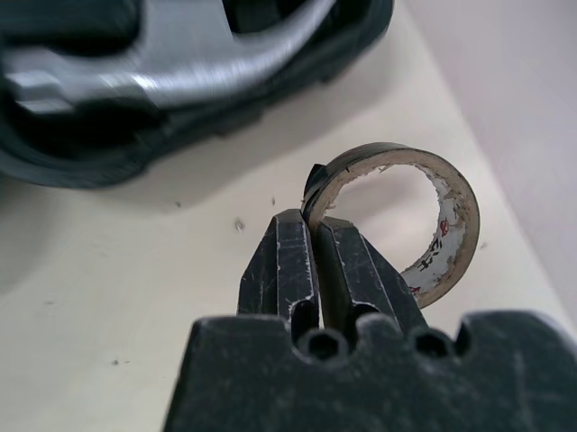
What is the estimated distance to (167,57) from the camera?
0.110 m

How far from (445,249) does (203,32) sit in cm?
10.2

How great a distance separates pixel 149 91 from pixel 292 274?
0.246 ft

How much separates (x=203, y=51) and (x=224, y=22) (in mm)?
12

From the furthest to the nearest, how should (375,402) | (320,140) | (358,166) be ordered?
(320,140), (358,166), (375,402)

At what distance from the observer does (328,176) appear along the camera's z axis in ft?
0.353

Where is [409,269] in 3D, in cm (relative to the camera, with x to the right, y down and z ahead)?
(4.4, 2.1, 12.6)

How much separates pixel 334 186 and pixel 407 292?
0.139ft

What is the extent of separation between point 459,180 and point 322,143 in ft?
0.180

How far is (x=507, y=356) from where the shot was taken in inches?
2.09

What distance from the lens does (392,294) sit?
68 mm

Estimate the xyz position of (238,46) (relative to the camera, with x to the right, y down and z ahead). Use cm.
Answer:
(-1.5, -5.3, 11.3)

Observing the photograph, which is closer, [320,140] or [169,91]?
[169,91]

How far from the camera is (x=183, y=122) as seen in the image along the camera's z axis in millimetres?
107

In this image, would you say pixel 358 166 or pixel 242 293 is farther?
pixel 358 166

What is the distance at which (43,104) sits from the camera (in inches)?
4.02

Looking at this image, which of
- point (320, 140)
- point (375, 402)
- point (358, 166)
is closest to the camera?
point (375, 402)

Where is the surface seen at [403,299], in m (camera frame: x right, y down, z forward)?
(0.022, 0.017, 0.068)

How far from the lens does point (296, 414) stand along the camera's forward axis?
4.6 centimetres

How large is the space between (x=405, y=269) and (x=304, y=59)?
7.8 centimetres

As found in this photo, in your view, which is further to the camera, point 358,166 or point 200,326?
point 358,166

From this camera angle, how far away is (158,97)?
10.8 centimetres

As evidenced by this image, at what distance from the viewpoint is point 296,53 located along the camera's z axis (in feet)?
0.379
